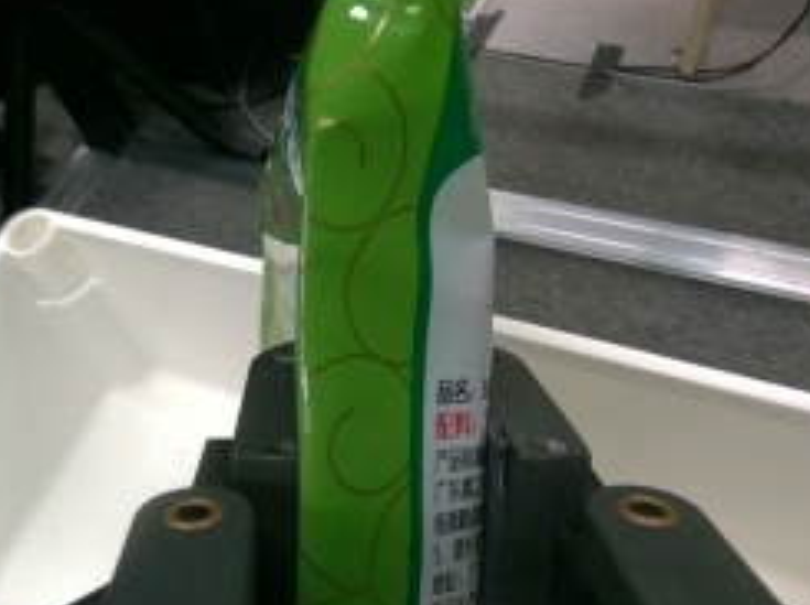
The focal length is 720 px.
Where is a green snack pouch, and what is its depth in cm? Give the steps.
Location: (378, 206)
Opposite edges: (299, 380), (484, 380)
Size in pixels = 484 - 299 = 185 px
True size ≈ 2.0 cm
Depth = focal length · true size / size in pixels = 720 · 2.0 / 185 = 7.8 cm
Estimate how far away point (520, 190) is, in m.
1.22
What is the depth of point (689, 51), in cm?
124.9
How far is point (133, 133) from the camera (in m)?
1.48
